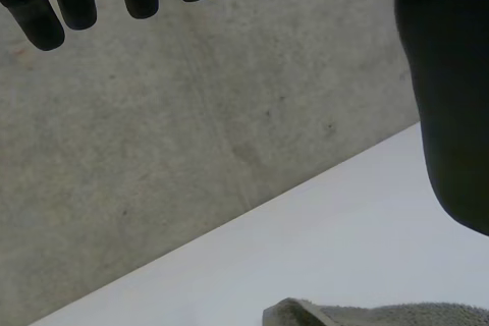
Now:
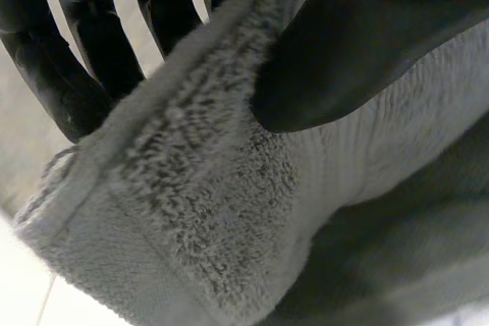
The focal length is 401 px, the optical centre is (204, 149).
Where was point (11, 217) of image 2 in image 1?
out of view
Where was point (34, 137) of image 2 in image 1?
out of view
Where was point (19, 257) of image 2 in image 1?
out of view
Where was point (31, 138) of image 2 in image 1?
out of view
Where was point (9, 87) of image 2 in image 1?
out of view
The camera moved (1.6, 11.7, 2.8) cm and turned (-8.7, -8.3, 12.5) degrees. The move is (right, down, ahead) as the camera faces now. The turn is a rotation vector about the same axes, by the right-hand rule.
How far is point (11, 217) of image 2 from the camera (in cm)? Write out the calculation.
Match in image 1: out of view, so can't triangulate
Depth by eye ≈ 66.2 cm
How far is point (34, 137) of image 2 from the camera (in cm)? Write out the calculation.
Match in image 1: out of view, so can't triangulate
Depth by eye ≈ 64.5 cm
